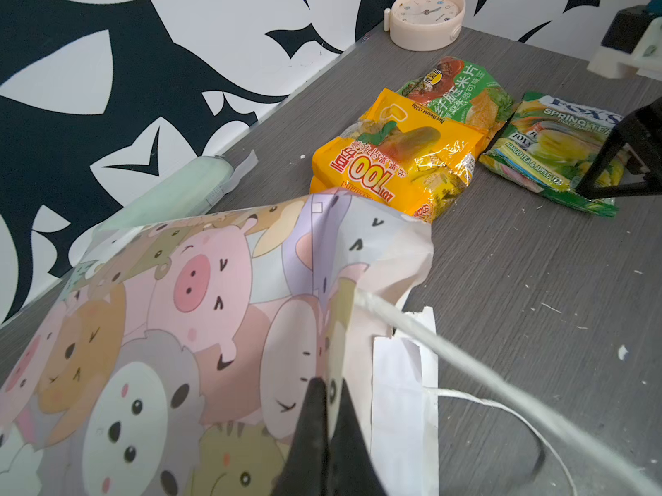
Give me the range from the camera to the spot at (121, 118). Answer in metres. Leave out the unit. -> 0.332
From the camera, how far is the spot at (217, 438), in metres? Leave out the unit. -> 0.115
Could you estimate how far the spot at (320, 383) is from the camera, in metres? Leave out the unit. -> 0.090
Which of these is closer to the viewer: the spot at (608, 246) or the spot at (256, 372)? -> spot at (256, 372)
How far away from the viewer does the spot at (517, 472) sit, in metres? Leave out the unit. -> 0.221
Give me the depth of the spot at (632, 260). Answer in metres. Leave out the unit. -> 0.282
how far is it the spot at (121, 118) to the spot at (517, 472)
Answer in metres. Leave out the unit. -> 0.520
